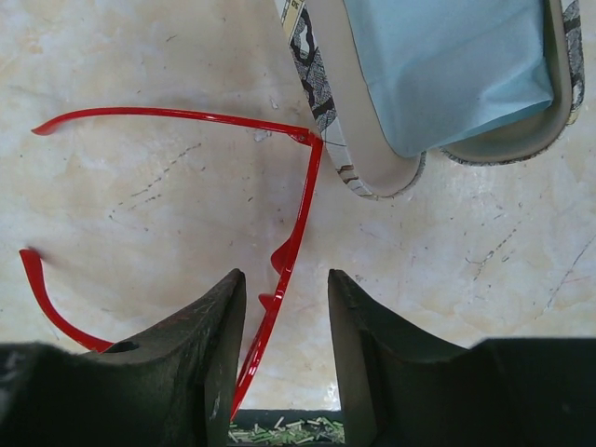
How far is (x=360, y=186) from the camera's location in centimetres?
13.1

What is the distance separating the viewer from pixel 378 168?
0.474 feet

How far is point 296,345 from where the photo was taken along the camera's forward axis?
8.25 inches

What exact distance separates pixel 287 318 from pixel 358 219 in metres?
0.070

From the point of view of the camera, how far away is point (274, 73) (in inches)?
6.78

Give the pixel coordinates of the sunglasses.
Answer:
(304, 207)

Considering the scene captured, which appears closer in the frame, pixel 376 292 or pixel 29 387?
pixel 29 387

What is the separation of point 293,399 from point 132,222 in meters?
0.140

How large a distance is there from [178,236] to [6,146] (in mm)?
106

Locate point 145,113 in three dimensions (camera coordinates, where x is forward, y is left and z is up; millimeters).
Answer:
(184, 77, 57)

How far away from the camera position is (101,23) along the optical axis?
6.88 inches

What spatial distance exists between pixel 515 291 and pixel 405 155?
3.78 inches

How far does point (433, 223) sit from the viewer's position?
0.599 ft

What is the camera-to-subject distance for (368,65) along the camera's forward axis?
16.0 centimetres

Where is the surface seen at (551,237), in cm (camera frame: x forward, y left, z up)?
(17.8, -12.5, -0.5)

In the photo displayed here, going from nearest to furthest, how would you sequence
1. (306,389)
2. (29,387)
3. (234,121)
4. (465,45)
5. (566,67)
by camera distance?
1. (29,387)
2. (566,67)
3. (465,45)
4. (234,121)
5. (306,389)

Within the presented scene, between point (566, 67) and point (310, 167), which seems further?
point (310, 167)

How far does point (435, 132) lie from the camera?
0.469ft
